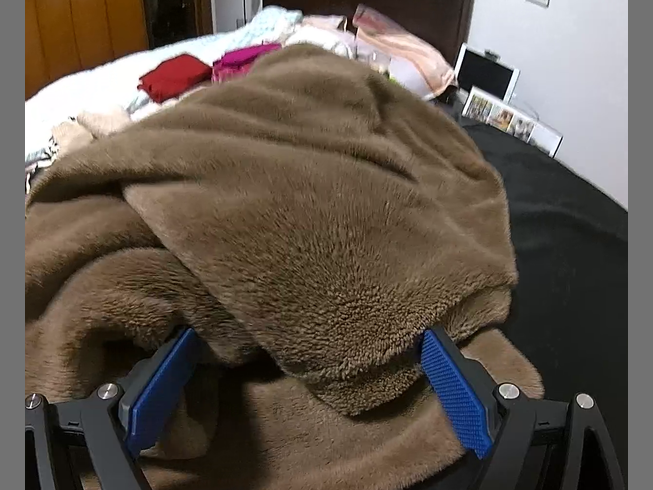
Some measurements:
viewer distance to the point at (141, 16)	1.80 metres.
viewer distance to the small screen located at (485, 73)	0.70 metres.
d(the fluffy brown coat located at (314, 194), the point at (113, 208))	0.09 metres.
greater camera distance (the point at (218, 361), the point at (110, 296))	The point at (218, 361).
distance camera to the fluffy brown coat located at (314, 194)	0.12 metres.
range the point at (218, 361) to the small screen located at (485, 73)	0.97 metres.
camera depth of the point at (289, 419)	0.11 metres.
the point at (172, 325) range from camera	0.09 metres.
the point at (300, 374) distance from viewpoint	0.10 metres.
